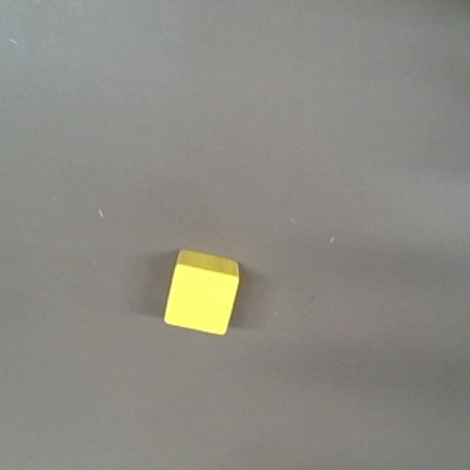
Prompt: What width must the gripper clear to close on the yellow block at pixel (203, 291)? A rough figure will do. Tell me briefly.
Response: About 2 inches across.

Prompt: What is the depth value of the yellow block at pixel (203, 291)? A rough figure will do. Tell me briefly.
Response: About 18 inches.

